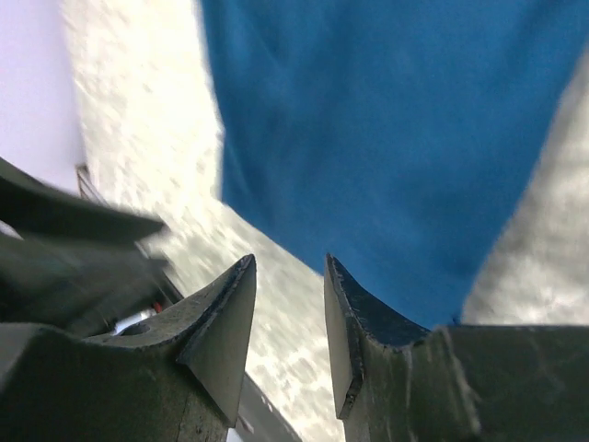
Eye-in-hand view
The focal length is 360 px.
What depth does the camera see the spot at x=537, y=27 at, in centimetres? 13.1 cm
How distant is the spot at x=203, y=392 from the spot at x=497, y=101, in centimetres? 15.0 cm
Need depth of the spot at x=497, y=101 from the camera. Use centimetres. 14.7 cm
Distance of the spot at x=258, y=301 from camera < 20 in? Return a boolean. True
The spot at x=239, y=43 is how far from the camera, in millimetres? 242 mm
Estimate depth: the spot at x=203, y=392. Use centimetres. 7.6 cm
